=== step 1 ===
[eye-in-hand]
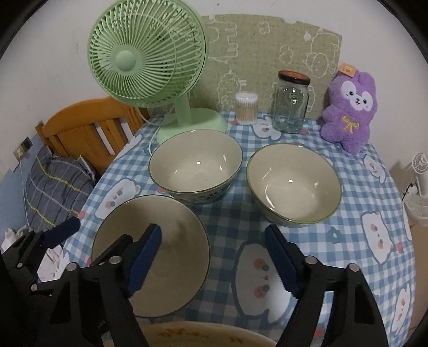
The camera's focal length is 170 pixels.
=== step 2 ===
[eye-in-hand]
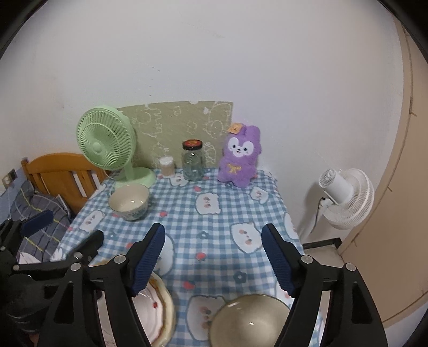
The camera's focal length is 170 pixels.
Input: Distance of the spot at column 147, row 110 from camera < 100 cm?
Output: Yes
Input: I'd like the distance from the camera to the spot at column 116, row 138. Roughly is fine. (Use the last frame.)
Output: 38 cm
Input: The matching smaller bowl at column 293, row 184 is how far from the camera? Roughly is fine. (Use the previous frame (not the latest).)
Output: 22 cm
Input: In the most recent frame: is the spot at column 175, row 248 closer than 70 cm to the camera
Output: Yes
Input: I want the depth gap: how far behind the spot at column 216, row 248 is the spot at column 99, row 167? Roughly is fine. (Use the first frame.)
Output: 53 cm
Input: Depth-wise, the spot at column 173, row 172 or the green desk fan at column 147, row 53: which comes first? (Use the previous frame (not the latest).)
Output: The green desk fan at column 147, row 53
